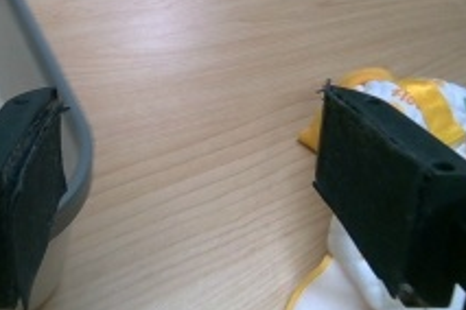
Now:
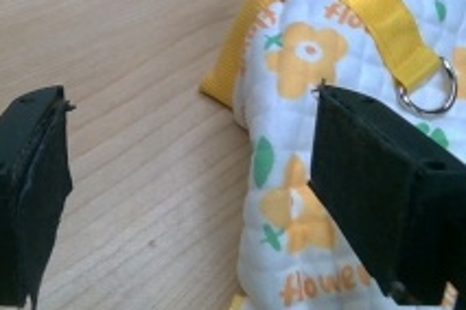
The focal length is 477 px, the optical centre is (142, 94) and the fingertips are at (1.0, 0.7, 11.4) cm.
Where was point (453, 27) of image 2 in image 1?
out of view
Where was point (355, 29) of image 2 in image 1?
[410, 105]
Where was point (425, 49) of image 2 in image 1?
[456, 125]
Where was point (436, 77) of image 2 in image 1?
[463, 145]
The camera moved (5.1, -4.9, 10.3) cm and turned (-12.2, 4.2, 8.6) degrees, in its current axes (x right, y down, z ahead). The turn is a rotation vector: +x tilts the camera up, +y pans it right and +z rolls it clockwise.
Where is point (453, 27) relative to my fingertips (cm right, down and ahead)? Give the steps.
In image 1: out of view, so can't triangulate
Depth by eye ≈ 17.9 cm
Right of the camera ≈ 11.8 cm
Down from the camera ≈ -2.6 cm
Offset = (right, down, depth) - fingertips = (11.8, -2.6, 17.9) - (1.0, 0.7, 11.4) = (10.8, -3.3, 6.5) cm
Is that point where the fingertips would close? no
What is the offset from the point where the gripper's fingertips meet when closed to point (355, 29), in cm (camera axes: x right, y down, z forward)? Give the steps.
In image 1: (410, 105)
Lens distortion: small
With the camera's turn undone = (410, 105) rotated by (12.2, -4.2, -8.6) degrees = (363, -33)
Shift in y = -33 - 29 = -62 px
Pixels from centre = -33 - 94 = -127 px
Depth = (focal length × move down - pixels from centre × move ahead) / shift = (477 × (-4.9) - (-127) × 10.3) / (-62) = (-2337.3 - (-1308.1)) / (-62) = -1029.2 / (-62) = 16.6 cm
Right of the camera = (x - centre x) × depth / focal length = (355 - 142) × 16.6 / 477 = 7.4 cm
Down from the camera = (y - centre y) × depth / focal length = (29 - 94) × 16.6 / 477 = -2.3 cm
Offset = (right, down, depth) - fingertips = (7.4, -2.3, 16.6) - (1.0, 0.7, 11.4) = (6.4, -3.0, 5.2) cm
Is that point where the fingertips would close? no
